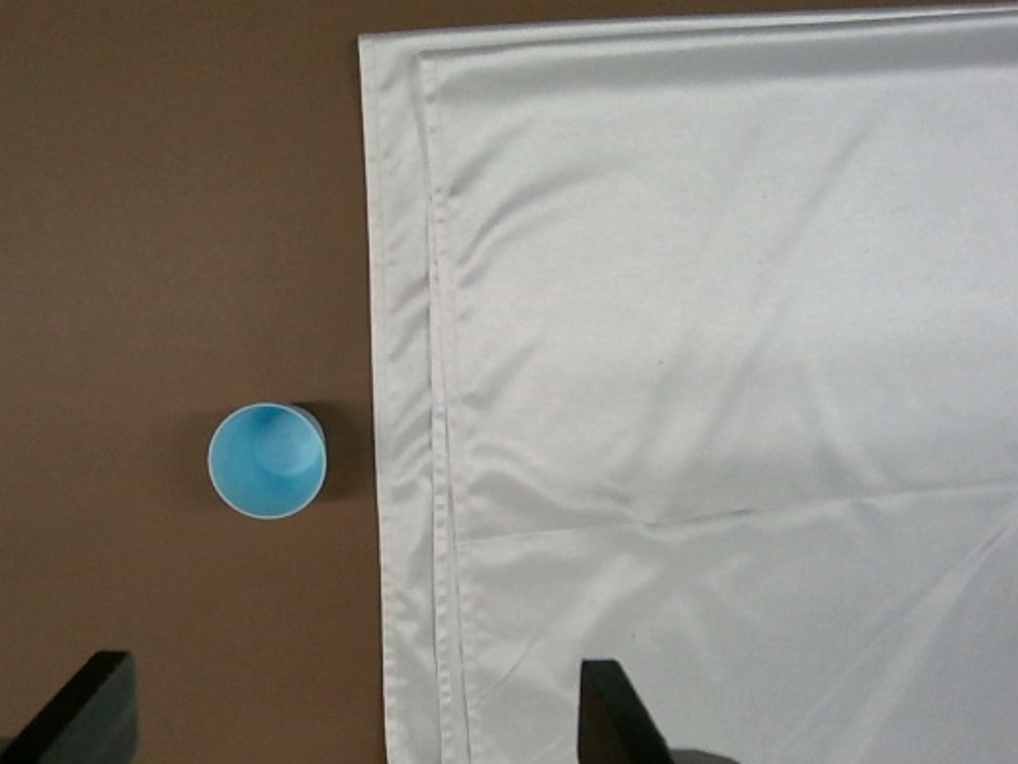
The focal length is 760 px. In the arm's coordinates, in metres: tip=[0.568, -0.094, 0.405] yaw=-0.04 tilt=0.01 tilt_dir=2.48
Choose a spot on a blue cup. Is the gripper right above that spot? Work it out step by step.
Blue cup: pixel (268, 448)
Spot straight below the gripper: (398, 445)
Error right in the picture ≈ -0.097 m
Error up in the picture ≈ -0.001 m
Picture right, in the arm's axes = (cos(yaw), sin(yaw)) = (cos(-0.04), sin(-0.04)) = (0.999, -0.040)
Picture up, in the arm's axes = (-sin(yaw), cos(yaw)) = (0.040, 0.999)
Move = error right × picture right + error up × picture up = -0.097 × (0.999, -0.040) + (-0.001) × (0.040, 0.999) = (-0.097, 0.003) m
Goal = tip + move = (0.568, -0.094) + (-0.097, 0.003) = (0.471, -0.091) m
Distance to move = √((-0.097)² + 0.003²) = 0.097 m
Lined up (within 0.02 m)? 0.097 ≥ 0.02, so no
